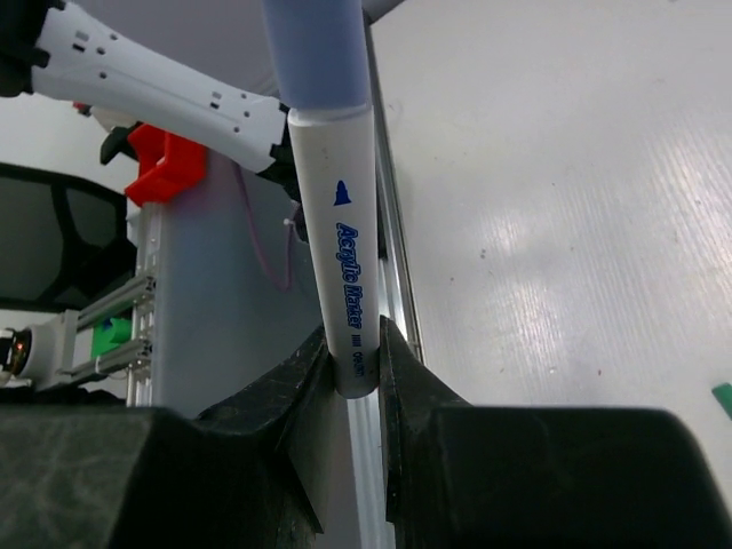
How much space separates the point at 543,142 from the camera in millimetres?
440

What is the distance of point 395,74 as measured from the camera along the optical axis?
58.7 centimetres

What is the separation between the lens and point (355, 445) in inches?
18.91

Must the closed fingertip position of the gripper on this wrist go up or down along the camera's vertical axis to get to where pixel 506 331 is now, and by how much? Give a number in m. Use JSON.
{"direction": "down", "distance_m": 0.036}

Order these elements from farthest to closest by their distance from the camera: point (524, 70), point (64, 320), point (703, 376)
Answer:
point (64, 320) > point (524, 70) > point (703, 376)

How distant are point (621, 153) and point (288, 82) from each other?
40.3cm

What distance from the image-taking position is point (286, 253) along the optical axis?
0.622 m

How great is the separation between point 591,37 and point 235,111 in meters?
0.351

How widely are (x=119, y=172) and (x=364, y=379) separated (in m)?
1.745

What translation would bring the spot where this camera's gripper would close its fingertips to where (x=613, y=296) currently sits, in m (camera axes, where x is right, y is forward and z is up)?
(0.202, 0.220, -0.002)

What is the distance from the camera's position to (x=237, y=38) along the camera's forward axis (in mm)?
681

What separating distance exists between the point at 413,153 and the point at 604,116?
0.207 meters

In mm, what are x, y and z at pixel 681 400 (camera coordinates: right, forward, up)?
(224, 326, -94)

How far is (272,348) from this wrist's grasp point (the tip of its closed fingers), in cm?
47.0

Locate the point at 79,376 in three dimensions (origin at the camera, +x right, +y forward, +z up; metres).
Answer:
(-0.577, 0.870, -0.204)

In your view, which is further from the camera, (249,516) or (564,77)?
(564,77)

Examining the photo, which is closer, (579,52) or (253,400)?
(253,400)

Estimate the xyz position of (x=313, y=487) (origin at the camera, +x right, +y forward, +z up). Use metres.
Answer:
(-0.012, 0.085, -0.041)

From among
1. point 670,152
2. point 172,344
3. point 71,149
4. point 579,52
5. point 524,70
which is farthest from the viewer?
point 71,149

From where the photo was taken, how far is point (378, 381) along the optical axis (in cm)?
12.8

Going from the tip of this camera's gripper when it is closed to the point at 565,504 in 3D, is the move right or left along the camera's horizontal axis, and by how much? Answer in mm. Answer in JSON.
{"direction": "right", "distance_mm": 18}

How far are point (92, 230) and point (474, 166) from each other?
4.287ft

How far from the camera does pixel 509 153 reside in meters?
0.459

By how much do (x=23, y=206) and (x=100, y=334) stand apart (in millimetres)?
634

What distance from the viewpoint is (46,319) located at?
1.212 m

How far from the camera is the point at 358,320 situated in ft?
0.361

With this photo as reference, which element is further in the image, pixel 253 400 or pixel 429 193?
pixel 429 193
